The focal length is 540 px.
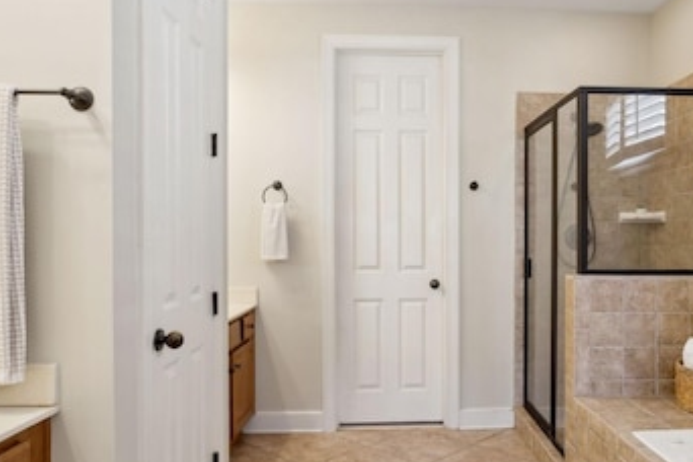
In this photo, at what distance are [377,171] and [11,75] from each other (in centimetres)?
213

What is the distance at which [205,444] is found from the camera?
78.5 inches

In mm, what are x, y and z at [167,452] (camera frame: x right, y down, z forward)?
(-501, 644, 1639)

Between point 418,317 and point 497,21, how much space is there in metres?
1.85

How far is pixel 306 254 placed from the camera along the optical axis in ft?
10.5

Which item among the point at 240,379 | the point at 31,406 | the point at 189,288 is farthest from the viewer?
the point at 240,379

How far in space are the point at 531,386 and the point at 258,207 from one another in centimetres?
189

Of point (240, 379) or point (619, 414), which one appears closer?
point (619, 414)

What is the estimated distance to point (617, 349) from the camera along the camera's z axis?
2135 mm

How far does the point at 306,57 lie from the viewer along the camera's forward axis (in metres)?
3.24

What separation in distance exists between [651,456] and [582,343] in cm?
69

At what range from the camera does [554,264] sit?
8.43 ft

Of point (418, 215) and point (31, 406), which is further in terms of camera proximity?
point (418, 215)

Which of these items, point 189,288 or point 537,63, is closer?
point 189,288

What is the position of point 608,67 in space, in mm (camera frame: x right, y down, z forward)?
(1625, -1004, 3127)

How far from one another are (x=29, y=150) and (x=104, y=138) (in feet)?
0.56

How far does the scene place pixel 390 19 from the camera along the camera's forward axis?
10.5 feet

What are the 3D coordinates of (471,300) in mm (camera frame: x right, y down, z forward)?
(766, 423, 3150)

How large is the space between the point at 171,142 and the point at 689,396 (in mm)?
2052

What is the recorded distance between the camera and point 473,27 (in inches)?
125

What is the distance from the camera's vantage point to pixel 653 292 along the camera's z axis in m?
2.12

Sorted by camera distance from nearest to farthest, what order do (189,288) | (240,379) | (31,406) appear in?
(31,406) < (189,288) < (240,379)

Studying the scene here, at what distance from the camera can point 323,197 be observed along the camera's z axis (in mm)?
3193
